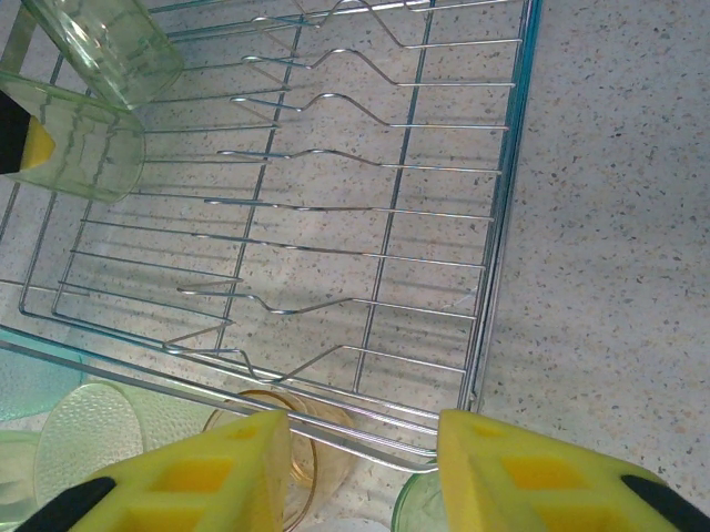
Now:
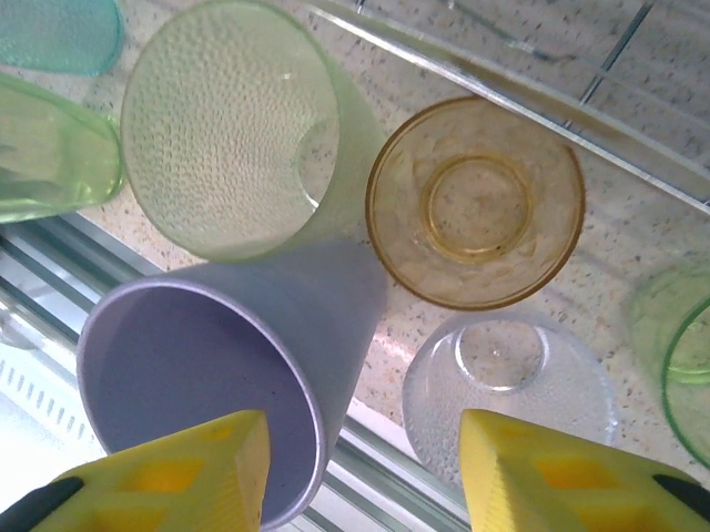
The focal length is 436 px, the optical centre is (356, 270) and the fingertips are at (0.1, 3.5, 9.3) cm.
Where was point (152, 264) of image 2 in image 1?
out of view
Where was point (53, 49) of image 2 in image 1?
[35, 401]
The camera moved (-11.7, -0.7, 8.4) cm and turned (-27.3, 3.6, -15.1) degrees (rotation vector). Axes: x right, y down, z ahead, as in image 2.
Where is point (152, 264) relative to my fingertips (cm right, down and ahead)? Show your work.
In image 1: out of view, so can't triangulate
Estimated depth ≈ 28.6 cm
Right of the camera = (x - centre x) × depth / focal length = (152 - 356) × 28.6 / 436 = -13.4 cm
Down from the camera = (y - centre y) × depth / focal length = (264 - 270) × 28.6 / 436 = -0.4 cm
From the fingertips = (right, down, depth) - fingertips = (-13.4, -0.4, 28.6) - (0.1, 3.5, 9.3) = (-13.5, -3.9, 19.3) cm
Between the fingers? no
